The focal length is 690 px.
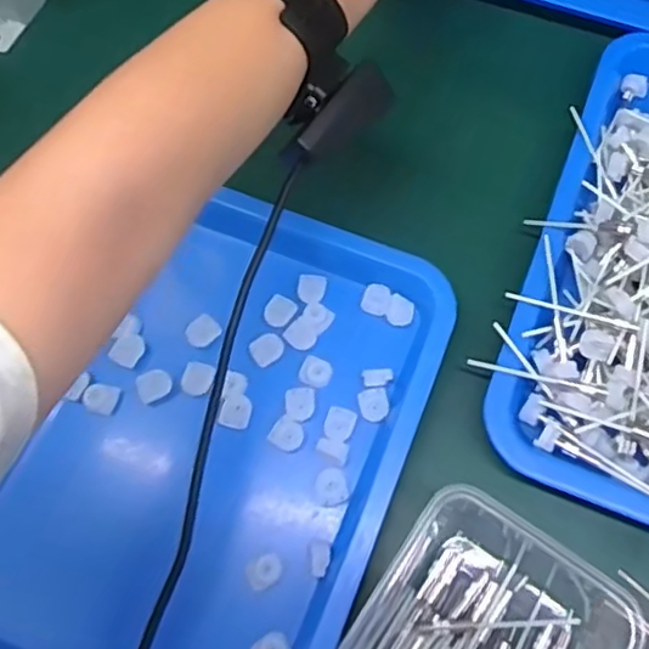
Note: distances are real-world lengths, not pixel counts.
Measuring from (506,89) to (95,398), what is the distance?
13.61 inches

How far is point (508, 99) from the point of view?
48.9cm

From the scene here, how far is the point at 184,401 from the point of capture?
43.6 centimetres

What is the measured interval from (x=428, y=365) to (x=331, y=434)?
68 mm

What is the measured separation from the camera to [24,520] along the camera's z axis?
42.6 centimetres

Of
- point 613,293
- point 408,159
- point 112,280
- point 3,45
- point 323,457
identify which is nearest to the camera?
point 112,280

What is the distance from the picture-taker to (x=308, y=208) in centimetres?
48.8

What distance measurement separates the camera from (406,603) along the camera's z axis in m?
0.38

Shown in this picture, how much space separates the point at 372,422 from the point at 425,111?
0.753 ft

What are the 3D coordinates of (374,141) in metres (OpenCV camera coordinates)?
(0.037, -0.133, 0.486)

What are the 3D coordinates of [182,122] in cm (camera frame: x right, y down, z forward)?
(-5.6, -8.2, 28.0)

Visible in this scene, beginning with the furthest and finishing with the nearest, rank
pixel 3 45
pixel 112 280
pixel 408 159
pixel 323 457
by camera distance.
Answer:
pixel 3 45 > pixel 408 159 > pixel 323 457 > pixel 112 280

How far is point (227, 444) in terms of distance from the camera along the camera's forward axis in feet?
1.38

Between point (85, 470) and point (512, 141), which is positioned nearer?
point (85, 470)

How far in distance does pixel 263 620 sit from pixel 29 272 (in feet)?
0.76

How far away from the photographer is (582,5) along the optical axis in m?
0.47

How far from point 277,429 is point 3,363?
200 millimetres

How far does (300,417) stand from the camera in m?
0.42

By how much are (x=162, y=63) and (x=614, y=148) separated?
29.6 centimetres

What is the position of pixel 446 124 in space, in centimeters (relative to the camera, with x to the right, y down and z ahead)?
(9.1, -15.0, 49.2)

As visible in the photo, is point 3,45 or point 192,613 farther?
point 3,45

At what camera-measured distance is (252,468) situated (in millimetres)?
416

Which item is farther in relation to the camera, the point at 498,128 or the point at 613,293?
the point at 498,128
